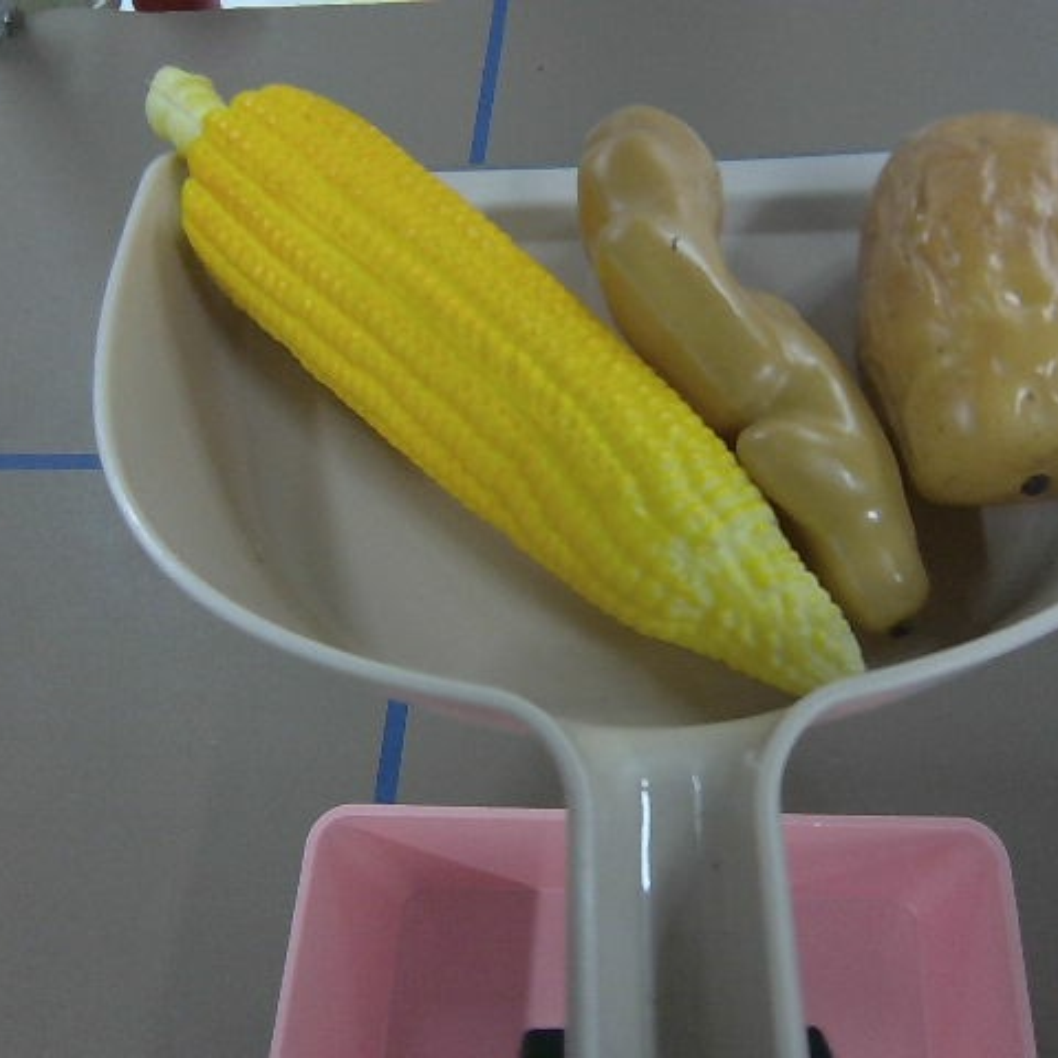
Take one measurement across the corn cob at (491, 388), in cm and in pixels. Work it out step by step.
Actual span ≈ 4.2 cm
Edges: (421, 468), (572, 298)
Apparent span = sqrt((572 - 421)^2 + (468 - 298)^2) = 227 px
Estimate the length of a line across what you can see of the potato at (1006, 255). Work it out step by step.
Actual span ≈ 7.1 cm
Edges: (1001, 500), (1010, 112)
Apparent span = sqrt((1010 - 1001)^2 + (500 - 112)^2) = 388 px
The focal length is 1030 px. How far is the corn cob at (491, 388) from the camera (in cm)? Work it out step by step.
Distance from the camera = focal length * actual span / apparent span = 1030 * 4.2 / 227 = 19.1 cm
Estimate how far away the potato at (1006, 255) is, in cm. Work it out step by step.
Distance from the camera = focal length * actual span / apparent span = 1030 * 7.1 / 388 = 18.8 cm
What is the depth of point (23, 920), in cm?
45.6
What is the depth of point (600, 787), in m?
0.13
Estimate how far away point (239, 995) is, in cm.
43.5
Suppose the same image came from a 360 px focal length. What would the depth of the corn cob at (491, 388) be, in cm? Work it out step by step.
Distance from the camera = focal length * actual span / apparent span = 360 * 4.2 / 227 = 6.7 cm
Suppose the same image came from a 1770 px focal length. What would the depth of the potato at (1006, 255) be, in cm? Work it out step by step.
Distance from the camera = focal length * actual span / apparent span = 1770 * 7.1 / 388 = 32.4 cm
